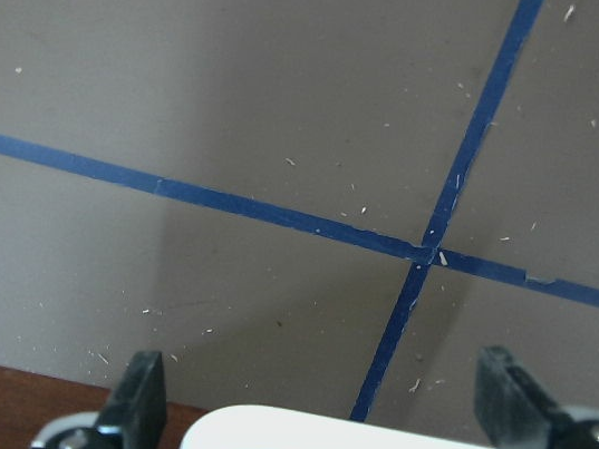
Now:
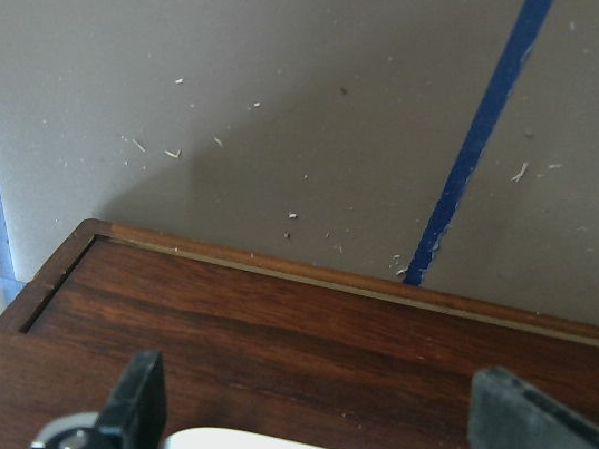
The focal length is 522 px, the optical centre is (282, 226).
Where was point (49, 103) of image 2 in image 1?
[26, 322]
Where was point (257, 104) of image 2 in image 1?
[209, 330]
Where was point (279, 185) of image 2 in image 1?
[224, 392]
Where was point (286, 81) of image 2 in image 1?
[234, 315]
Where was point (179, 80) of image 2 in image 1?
[145, 310]
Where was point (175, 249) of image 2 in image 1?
out of view
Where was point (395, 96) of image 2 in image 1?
[319, 329]
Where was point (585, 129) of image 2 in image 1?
[458, 356]
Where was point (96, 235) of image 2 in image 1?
hidden
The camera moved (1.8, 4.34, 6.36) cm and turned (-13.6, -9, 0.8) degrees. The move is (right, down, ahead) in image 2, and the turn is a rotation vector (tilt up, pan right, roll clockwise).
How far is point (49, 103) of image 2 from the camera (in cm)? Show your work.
Same point in image 1: (26, 322)
Lens distortion: small
Without the rotation = (26, 322) rotated by (13.6, 9, -0.8) degrees = (125, 198)
Disparity in y = 198 - 103 = 95 px
Pixels from centre = 198 - 226 = -28 px
Depth = (focal length * move down - pixels from centre * move ahead) / disparity = (522 * 4.34 - (-28) * 6.36) / 95 = (2265.48 - (-178.08)) / 95 = 2443.56 / 95 = 25.7 cm
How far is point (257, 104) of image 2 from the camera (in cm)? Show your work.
Same point in image 1: (209, 330)
Lens distortion: small
Without the rotation = (209, 330) rotated by (13.6, 9, -0.8) degrees = (293, 205)
Disparity in y = 205 - 104 = 101 px
Pixels from centre = 205 - 226 = -21 px
Depth = (focal length * move down - pixels from centre * move ahead) / disparity = (522 * 4.34 - (-21) * 6.36) / 101 = (2265.48 - (-133.56)) / 101 = 2399.04 / 101 = 23.8 cm
